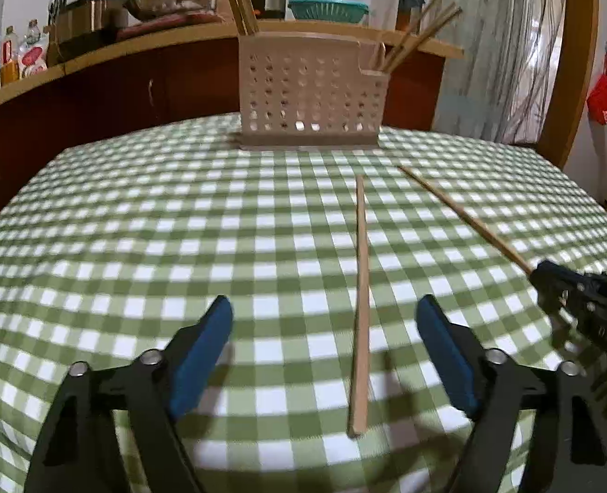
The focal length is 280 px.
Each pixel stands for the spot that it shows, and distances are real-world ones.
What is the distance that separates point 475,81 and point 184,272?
1832 millimetres

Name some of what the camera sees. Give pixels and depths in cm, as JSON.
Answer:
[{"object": "worktop", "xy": [141, 228], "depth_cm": 21.3}]

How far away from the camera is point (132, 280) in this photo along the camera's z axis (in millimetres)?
169

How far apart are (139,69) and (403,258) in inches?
29.74

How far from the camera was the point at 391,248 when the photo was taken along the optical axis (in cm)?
20.6

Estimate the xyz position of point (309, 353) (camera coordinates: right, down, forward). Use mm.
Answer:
(3, 56, 142)

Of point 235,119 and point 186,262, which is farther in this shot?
point 235,119

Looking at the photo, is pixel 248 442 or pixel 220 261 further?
pixel 220 261

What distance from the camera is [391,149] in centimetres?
36.0

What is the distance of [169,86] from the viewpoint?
577mm

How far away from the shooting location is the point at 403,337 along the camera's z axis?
14.8cm

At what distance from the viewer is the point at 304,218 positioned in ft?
0.759

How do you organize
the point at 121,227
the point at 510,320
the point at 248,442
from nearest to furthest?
the point at 248,442 → the point at 510,320 → the point at 121,227

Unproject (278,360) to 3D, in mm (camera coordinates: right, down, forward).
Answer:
(-14, 59, 138)

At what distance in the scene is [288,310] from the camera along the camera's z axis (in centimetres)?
16.2

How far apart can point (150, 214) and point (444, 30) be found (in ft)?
5.532

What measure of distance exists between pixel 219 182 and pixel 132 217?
9.5 centimetres

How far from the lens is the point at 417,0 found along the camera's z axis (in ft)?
2.484
